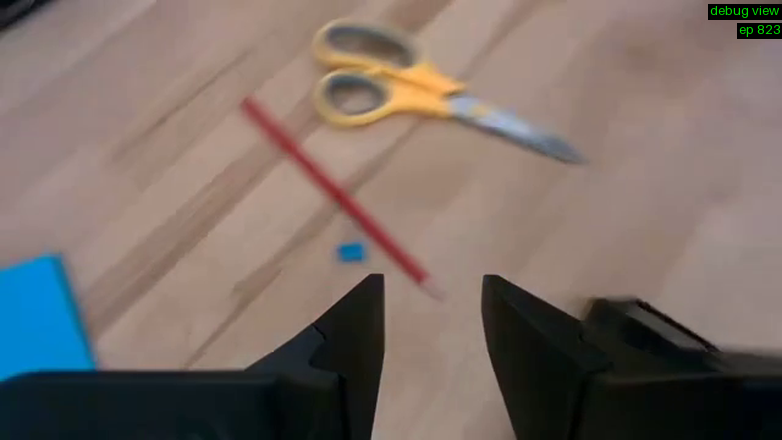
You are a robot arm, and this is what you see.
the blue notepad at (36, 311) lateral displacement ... 20 centimeters to the left
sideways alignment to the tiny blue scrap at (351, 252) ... 4 centimeters to the left
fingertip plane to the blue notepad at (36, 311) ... 8 centimeters
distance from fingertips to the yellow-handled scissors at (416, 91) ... 18 centimeters
